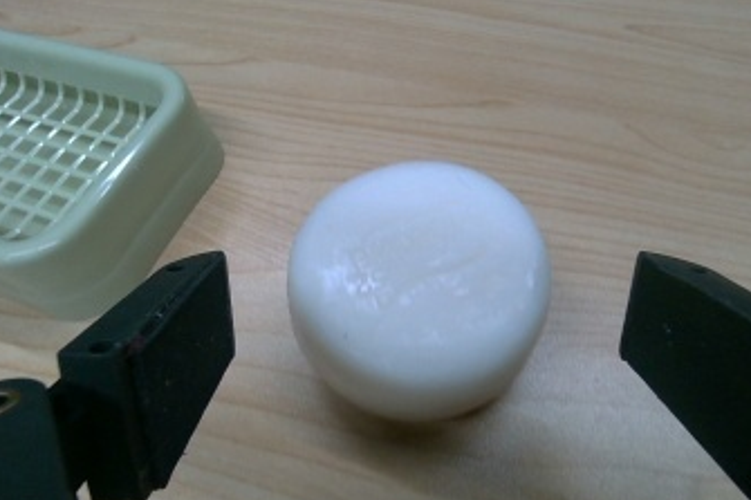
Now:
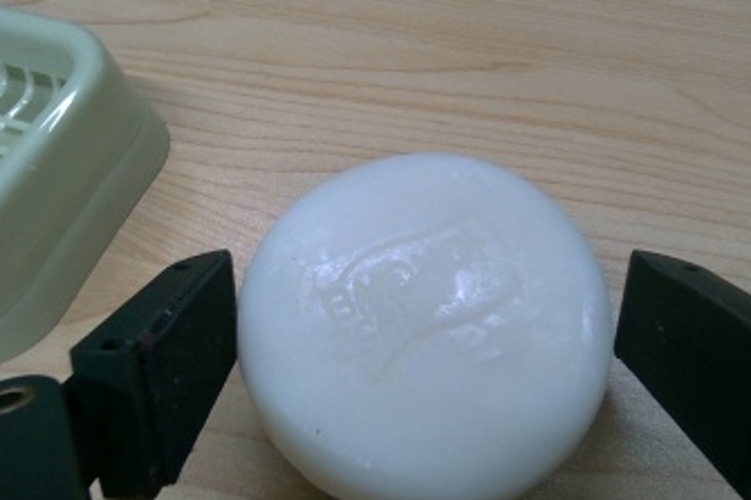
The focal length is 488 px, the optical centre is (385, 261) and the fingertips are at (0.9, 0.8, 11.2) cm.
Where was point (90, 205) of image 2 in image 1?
[167, 200]
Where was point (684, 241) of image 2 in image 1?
[624, 237]
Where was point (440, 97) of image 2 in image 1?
[438, 126]
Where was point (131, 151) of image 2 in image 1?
[197, 161]
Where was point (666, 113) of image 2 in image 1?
[616, 142]
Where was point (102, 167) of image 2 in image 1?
[177, 172]
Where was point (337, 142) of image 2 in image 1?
[356, 159]
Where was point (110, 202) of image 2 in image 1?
[180, 199]
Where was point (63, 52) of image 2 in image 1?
[154, 87]
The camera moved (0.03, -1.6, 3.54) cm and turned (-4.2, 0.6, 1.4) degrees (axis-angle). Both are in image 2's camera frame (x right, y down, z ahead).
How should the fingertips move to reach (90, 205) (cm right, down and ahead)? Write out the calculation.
Match in image 1: (167, 200)
Lens distortion: small
Without the rotation = (167, 200) rotated by (4.2, -0.6, -1.4) degrees = (156, 168)
Parallax in x = 156 - 90 = 66 px
Pixels from centre = 156 - 385 = -229 px
Depth = (focal length * move right - pixels from centre * move ahead) / parallax = (488 * 0.03 - (-229) * 3.54) / 66 = (14.64 - (-810.66)) / 66 = 825.3 / 66 = 12.5 cm
Right of the camera = (x - centre x) * depth / focal length = (90 - 385) * 12.5 / 488 = -7.6 cm
Down from the camera = (y - centre y) * depth / focal length = (205 - 261) * 12.5 / 488 = -1.4 cm
From the fingertips = (right, down, depth) - fingertips = (-7.6, -1.4, 12.5) - (0.9, 0.8, 11.2) = (-8.5, -2.2, 1.3) cm
Is that point where the fingertips would close? no
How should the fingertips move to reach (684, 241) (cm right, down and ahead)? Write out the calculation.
Match in image 1: (624, 237)
Lens distortion: small
Without the rotation = (624, 237) rotated by (4.2, -0.6, -1.4) degrees = (618, 195)
Parallax in x = 618 - 684 = -66 px
Pixels from centre = 618 - 385 = 233 px
Depth = (focal length * move right - pixels from centre * move ahead) / parallax = (488 * 0.03 - 233 * 3.54) / (-66) = (14.64 - 824.82) / (-66) = -810.18 / (-66) = 12.3 cm
Right of the camera = (x - centre x) * depth / focal length = (684 - 385) * 12.3 / 488 = 7.5 cm
Down from the camera = (y - centre y) * depth / focal length = (241 - 261) * 12.3 / 488 = -0.5 cm
From the fingertips = (right, down, depth) - fingertips = (7.5, -0.5, 12.3) - (0.9, 0.8, 11.2) = (6.6, -1.3, 1.1) cm
Is that point where the fingertips would close? no
